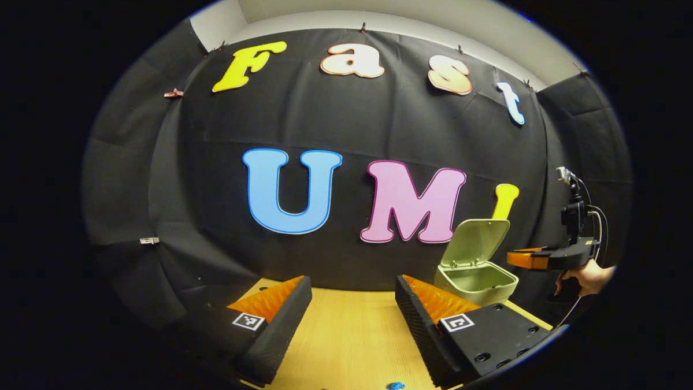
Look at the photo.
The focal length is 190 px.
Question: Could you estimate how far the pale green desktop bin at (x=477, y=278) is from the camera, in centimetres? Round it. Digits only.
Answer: 44

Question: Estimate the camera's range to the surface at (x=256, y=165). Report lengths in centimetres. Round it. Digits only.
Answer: 53

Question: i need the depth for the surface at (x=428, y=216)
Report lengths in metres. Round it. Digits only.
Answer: 0.59

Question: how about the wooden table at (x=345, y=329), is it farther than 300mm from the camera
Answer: yes

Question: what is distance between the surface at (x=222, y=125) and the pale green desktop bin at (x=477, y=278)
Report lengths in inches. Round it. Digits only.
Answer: 42

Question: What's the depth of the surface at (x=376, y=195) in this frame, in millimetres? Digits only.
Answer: 562

